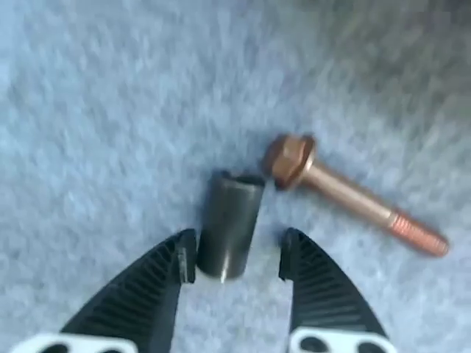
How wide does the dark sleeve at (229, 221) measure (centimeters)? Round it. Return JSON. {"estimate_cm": 2}
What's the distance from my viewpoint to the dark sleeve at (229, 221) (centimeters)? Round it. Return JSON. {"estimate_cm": 12}
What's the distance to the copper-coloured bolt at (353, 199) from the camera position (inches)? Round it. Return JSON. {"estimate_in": 5}
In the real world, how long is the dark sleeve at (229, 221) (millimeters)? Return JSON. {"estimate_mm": 36}
